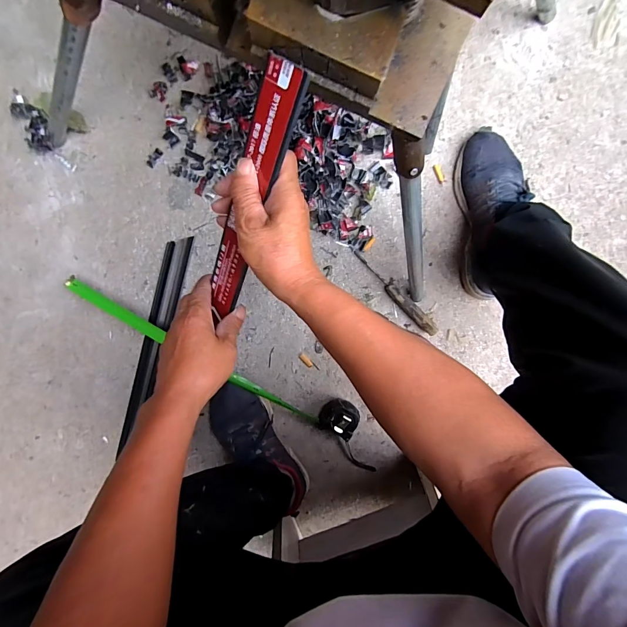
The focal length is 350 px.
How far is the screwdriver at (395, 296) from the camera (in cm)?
65.6
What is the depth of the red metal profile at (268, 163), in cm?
36.0
